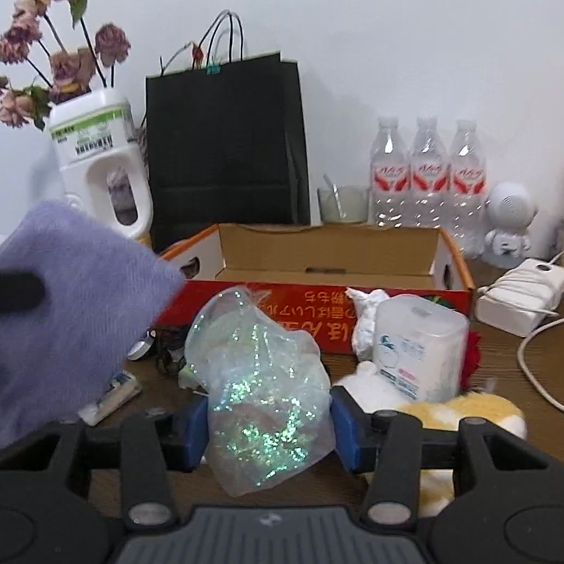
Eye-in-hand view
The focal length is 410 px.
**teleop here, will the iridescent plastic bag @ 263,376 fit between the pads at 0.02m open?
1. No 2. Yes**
1. No

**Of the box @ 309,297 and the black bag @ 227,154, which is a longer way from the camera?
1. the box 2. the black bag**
2. the black bag

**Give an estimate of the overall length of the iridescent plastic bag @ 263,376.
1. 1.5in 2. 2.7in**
2. 2.7in

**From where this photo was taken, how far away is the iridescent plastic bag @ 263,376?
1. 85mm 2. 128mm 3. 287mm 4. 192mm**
2. 128mm

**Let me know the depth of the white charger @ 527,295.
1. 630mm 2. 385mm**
2. 385mm

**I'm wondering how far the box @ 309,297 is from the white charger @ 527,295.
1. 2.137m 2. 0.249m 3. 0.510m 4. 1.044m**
2. 0.249m

